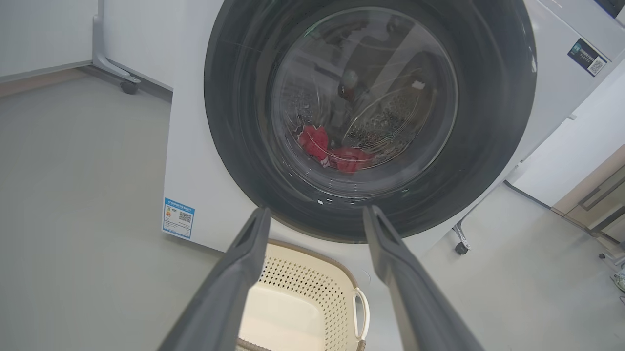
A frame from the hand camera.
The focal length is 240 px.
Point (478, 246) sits 120.2 cm from the camera.
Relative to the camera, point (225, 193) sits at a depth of 45.2 cm.
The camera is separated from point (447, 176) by 38.0 cm.
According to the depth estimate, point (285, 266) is 51.5 cm from the camera.
